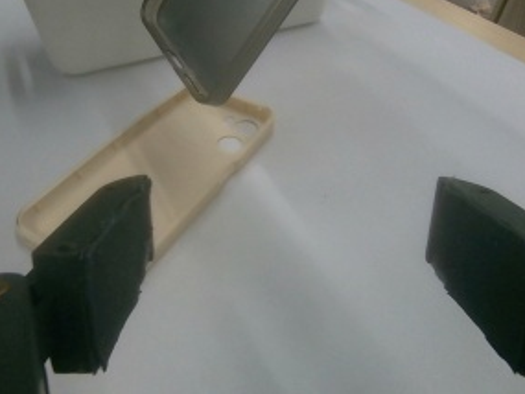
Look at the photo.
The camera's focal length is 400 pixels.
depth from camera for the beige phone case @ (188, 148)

27.4 cm

